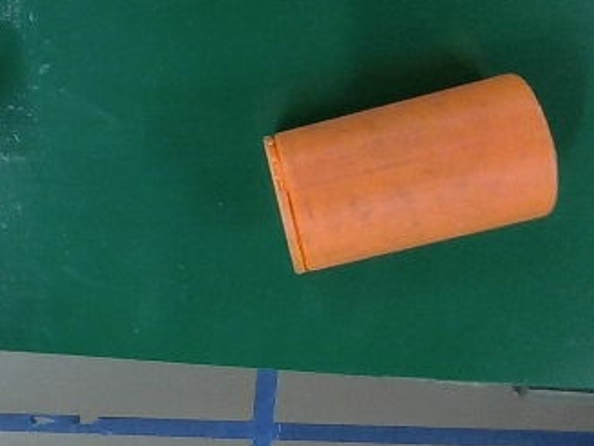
[request] Check whether the width of the orange cylinder at <450, 164> is under 3 centimeters. Return a boolean.
[reply] False
[request] Estimate depth: the orange cylinder at <450, 164>.
[reply] 25.9 centimeters
[request] length the orange cylinder at <450, 164> please
[reply] 8.4 centimeters
